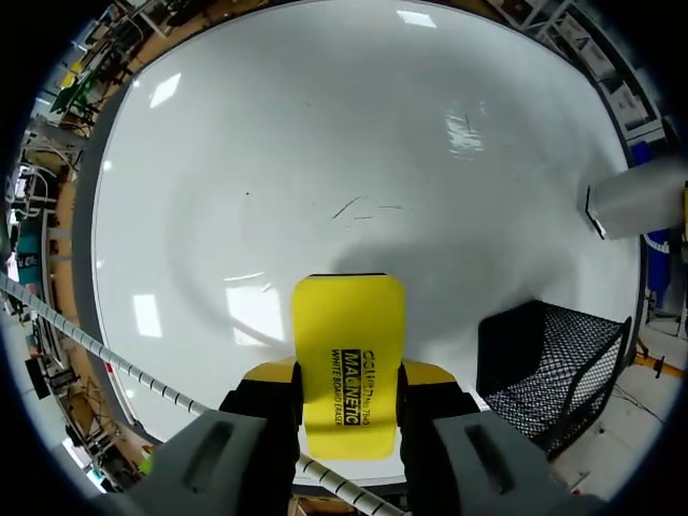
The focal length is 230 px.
distance from the whiteboard located at <324, 161> to the eraser located at <346, 360>? (Unit: centimeters)
12.4 centimeters
Say which is more distant from the camera: the whiteboard located at <324, 161> or the eraser located at <346, 360>.
the whiteboard
how far away is the surface at <478, 220> from the camera in this shot
(Unit: centimeters)
14.3 centimeters
Is the surface at <267, 357> in front of the surface at <402, 342>, as seen from the camera? (yes/no)
no
